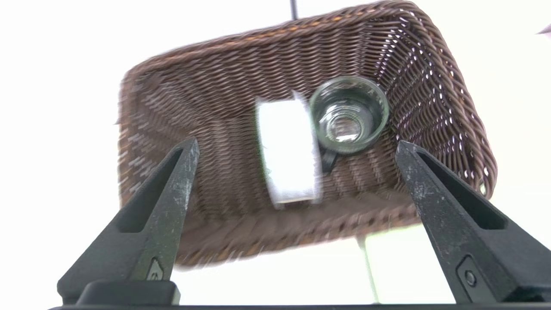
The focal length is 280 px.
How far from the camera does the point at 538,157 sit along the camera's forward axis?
296 millimetres

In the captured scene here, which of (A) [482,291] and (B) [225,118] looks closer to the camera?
(A) [482,291]

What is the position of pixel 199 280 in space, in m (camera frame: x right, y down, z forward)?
(-0.083, 0.135, 0.303)

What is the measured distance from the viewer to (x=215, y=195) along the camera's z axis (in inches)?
12.58

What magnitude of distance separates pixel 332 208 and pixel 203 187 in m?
0.154

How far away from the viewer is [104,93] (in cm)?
40.9

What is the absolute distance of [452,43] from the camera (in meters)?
0.356

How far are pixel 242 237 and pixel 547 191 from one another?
1.015 feet

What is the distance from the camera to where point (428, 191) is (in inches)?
3.88

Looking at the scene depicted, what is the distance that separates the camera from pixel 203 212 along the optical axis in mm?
311

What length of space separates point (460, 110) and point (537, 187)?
15.5 cm

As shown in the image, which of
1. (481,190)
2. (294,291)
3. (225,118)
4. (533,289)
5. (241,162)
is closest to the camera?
(533,289)

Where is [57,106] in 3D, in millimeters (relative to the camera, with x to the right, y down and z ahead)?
(-327, -75, 414)

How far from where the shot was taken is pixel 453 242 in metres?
0.085

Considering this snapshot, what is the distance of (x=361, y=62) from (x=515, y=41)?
0.214 meters

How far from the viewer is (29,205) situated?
0.366m

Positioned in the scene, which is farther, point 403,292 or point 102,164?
point 102,164

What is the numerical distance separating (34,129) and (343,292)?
47.8 centimetres

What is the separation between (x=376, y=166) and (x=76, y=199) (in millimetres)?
378

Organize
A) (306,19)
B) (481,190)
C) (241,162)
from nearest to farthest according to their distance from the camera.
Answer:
(481,190)
(306,19)
(241,162)

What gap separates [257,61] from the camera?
28.4 cm

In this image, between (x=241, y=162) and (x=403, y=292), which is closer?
(x=403, y=292)

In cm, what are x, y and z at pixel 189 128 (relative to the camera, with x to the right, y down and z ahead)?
(-10.6, -3.5, 34.1)
